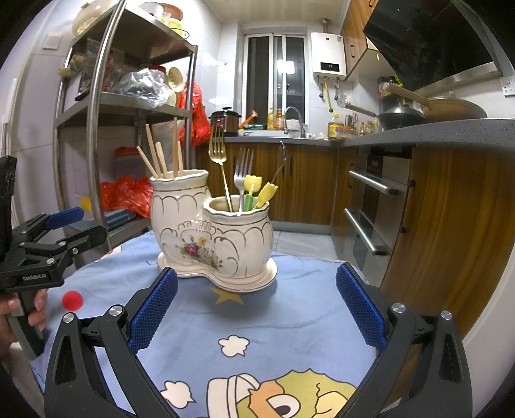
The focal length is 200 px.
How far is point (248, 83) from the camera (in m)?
1.939
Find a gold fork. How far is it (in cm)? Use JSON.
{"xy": [217, 145], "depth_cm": 28.5}
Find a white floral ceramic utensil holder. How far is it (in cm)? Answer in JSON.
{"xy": [201, 238], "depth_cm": 22.7}
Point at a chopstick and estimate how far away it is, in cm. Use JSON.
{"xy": [145, 160], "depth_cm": 23.4}
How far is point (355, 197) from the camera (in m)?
0.950
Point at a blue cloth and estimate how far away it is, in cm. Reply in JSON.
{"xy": [219, 343], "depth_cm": 16.8}
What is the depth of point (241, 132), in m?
1.914
